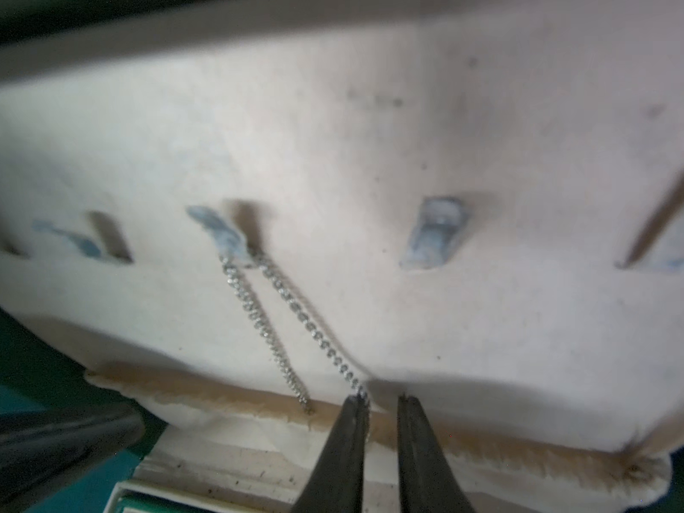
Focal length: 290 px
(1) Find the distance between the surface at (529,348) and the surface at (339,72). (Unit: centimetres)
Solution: 7.3 cm
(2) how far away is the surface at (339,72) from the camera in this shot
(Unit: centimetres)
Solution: 4.5 cm
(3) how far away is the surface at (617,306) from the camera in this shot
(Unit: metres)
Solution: 0.056 m
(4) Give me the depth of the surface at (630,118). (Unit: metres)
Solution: 0.038 m
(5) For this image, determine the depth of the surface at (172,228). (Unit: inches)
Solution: 3.0 in
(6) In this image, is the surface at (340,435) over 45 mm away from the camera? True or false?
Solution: true
